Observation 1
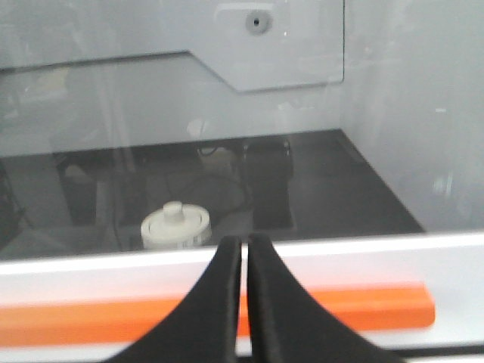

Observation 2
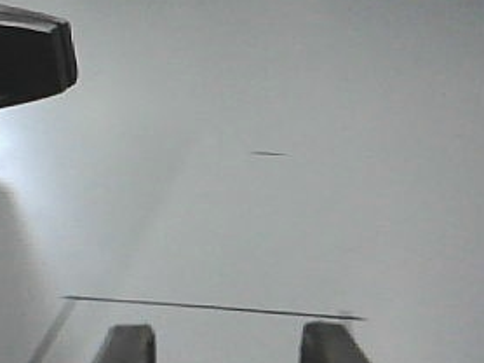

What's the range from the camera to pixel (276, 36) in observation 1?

34.9 inches

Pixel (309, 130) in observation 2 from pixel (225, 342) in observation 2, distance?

38.5 inches

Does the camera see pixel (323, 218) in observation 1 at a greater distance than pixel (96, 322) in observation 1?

yes

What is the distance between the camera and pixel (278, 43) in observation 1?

35.2 inches

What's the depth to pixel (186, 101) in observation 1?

38.3 inches

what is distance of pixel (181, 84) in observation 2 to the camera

116.3 inches

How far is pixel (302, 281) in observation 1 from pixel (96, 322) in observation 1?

6.4 inches

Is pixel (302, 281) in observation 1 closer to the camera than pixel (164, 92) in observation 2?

yes

